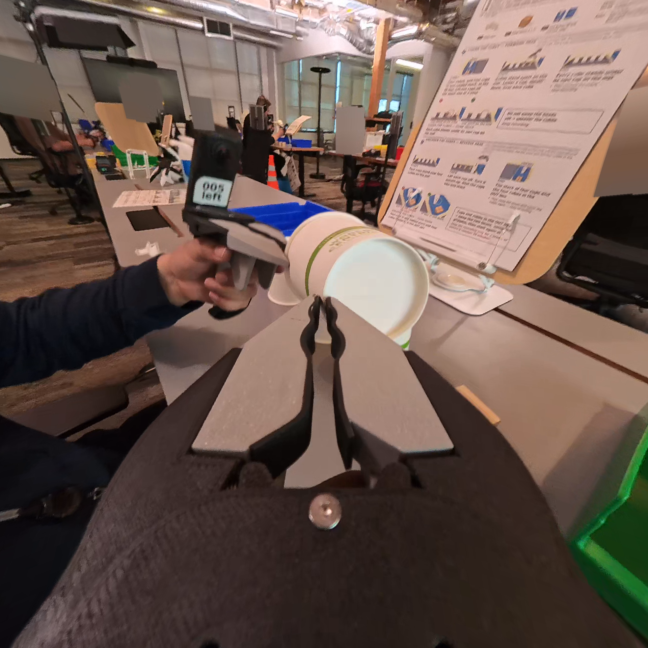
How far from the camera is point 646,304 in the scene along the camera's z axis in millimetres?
1410

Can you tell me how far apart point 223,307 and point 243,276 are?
0.244 feet

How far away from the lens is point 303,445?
0.08m

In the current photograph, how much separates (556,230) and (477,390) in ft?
0.85

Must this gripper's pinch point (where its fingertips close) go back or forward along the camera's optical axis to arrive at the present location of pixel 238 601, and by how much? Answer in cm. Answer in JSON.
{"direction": "back", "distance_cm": 11.3}

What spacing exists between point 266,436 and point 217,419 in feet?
0.05

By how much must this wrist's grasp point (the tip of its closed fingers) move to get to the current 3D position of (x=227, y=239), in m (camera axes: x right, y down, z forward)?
(-0.086, -0.061, 0.091)

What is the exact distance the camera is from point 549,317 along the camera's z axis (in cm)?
53.7

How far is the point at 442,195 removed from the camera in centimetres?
50.6

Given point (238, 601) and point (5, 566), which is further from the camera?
point (5, 566)

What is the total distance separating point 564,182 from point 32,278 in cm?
309.3

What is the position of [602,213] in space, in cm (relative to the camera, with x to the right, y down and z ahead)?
(148.1, -58.7, 144.5)

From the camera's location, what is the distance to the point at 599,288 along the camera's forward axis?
154.9 centimetres

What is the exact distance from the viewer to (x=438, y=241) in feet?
1.67

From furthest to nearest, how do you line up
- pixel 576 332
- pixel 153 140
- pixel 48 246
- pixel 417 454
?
pixel 48 246, pixel 153 140, pixel 576 332, pixel 417 454

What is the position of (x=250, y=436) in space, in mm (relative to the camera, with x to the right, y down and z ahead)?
(-18, 28, 67)

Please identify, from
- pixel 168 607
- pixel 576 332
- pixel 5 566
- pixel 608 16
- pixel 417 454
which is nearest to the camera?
pixel 168 607

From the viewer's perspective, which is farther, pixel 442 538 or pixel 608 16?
pixel 608 16

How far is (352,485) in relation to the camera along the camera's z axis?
0.27 m

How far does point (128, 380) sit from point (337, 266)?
1531mm

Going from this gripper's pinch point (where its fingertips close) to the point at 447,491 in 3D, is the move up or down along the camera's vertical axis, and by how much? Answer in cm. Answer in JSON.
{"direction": "down", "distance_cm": 4.9}

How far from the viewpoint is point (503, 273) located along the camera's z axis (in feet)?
1.45

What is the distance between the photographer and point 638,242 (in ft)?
4.54

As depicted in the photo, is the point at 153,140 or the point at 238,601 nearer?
the point at 238,601

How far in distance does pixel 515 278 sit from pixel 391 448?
47.3 centimetres

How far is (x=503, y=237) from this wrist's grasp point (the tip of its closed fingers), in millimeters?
423

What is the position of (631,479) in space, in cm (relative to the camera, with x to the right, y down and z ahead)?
(20.8, 10.5, 18.4)
